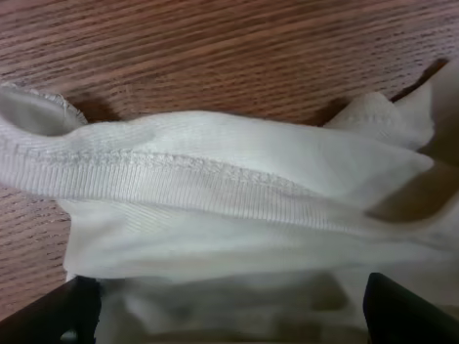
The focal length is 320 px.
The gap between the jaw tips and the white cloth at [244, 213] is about 2.3 centimeters.
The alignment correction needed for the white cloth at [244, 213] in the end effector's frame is 0.4 centimeters right and 2.1 centimeters up.
